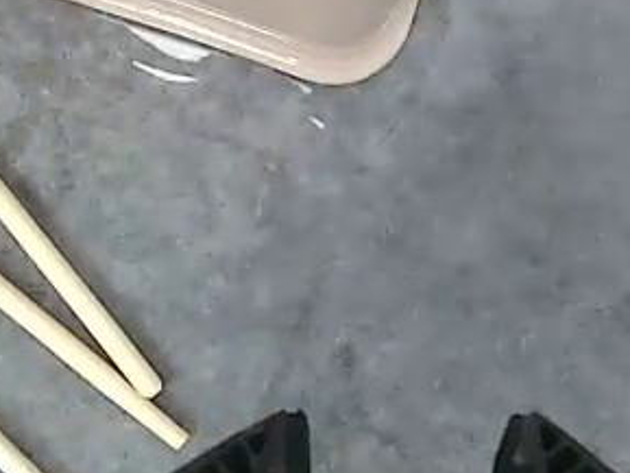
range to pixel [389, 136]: 234 millimeters.
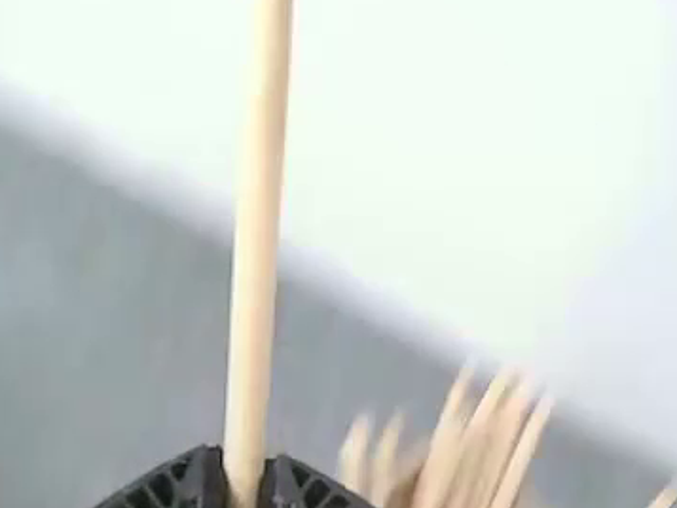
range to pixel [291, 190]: 545 millimeters.
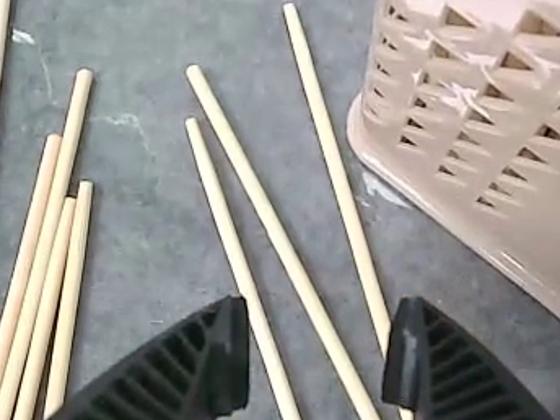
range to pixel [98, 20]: 283 millimeters.
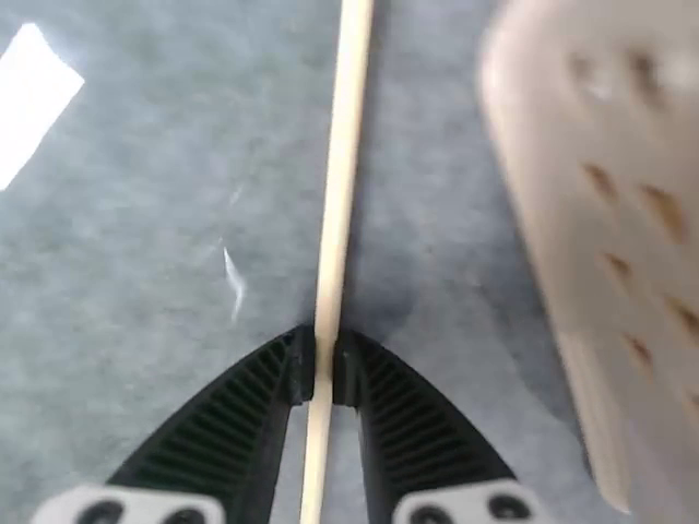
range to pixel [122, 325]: 115 millimeters.
